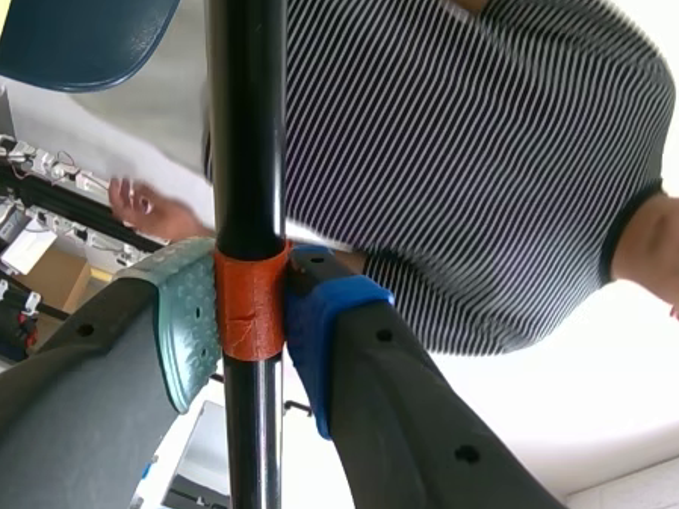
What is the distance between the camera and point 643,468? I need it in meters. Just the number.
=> 2.146
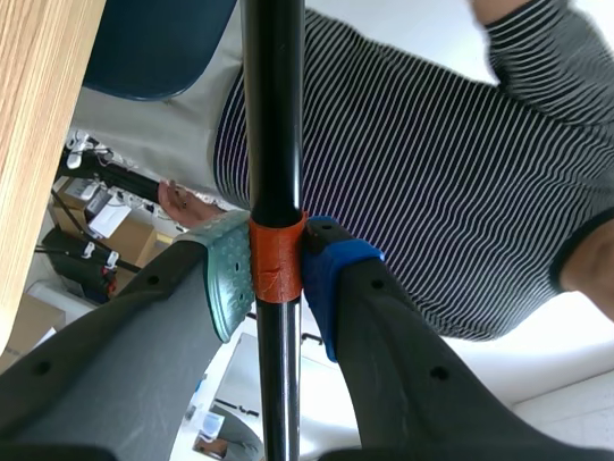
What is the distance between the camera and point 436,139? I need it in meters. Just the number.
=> 0.573
